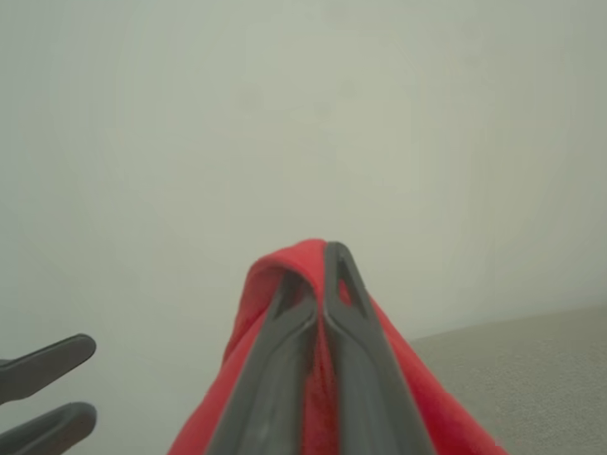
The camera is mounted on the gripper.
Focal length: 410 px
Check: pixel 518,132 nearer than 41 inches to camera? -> yes
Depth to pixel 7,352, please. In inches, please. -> 24.2
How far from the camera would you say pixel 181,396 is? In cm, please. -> 65.5
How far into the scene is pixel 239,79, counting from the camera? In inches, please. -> 22.5
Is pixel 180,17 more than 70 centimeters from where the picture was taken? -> no
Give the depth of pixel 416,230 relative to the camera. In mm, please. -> 633
